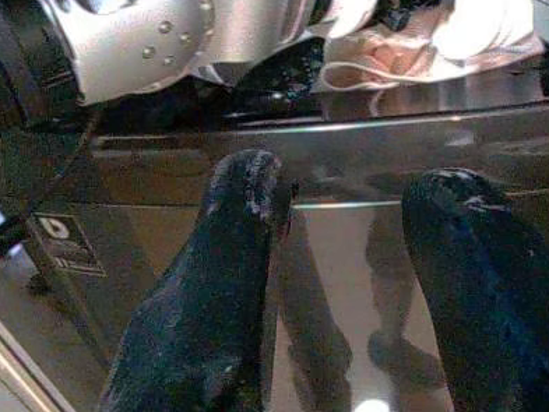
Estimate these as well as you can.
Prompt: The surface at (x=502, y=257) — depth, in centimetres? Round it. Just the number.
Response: 7

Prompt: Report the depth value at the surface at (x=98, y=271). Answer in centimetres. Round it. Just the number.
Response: 43

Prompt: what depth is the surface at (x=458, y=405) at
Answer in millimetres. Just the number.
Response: 78

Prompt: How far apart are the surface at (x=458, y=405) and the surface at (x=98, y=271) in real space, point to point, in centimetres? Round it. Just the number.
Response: 38

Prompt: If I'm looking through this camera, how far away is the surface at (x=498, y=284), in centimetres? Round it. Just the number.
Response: 7

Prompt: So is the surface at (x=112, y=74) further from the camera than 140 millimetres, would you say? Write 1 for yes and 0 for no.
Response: 1

